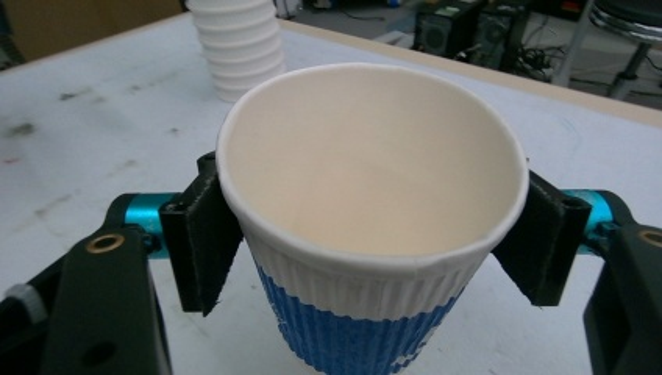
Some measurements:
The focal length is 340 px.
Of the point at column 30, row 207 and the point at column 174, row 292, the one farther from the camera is the point at column 30, row 207.
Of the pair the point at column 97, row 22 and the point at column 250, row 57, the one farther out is the point at column 97, row 22.
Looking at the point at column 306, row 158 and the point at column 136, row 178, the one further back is the point at column 136, row 178.
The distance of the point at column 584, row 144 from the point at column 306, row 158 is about 0.263 m.
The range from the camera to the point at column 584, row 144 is 0.268 m.
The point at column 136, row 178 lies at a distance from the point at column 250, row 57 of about 0.147 m.
